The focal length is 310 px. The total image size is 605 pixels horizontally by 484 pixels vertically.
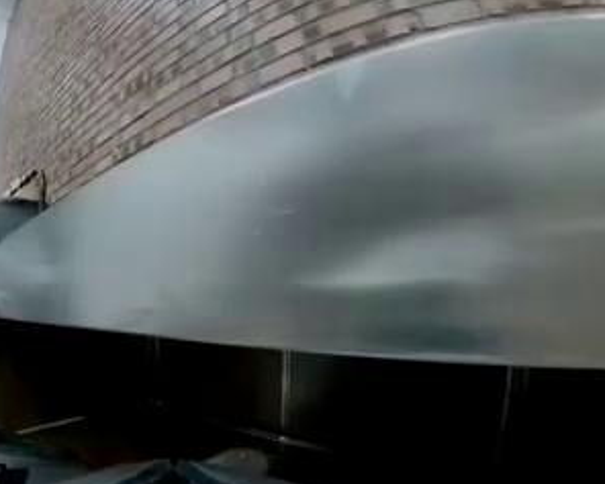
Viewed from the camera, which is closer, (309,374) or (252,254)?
(252,254)

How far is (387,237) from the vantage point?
78mm

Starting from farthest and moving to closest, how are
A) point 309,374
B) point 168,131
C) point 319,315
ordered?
point 168,131 > point 309,374 > point 319,315

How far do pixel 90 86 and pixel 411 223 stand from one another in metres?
1.553

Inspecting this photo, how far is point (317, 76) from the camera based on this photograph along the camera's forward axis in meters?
0.093

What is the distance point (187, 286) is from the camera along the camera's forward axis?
3.93 inches

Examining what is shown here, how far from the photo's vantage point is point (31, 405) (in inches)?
13.89

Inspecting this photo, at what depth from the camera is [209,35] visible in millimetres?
839

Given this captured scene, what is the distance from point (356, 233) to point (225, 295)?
0.042 metres

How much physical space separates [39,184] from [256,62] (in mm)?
810

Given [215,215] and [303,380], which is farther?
[303,380]

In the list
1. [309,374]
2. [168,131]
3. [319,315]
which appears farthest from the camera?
[168,131]

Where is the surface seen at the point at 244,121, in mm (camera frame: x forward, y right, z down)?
(100, -17, -39)

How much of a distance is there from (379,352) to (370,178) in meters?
0.042

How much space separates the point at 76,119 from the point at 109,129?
0.342 metres

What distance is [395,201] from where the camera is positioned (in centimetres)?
7.9

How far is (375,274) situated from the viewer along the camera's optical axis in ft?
0.257

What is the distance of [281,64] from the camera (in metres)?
0.728

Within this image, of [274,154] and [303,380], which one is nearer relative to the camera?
[274,154]

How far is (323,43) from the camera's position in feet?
2.265

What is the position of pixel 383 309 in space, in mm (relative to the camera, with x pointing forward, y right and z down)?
(76, 20, 15)

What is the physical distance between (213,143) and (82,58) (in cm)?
171.8

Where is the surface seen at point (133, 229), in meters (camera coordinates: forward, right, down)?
(0.115, -0.067, -0.007)
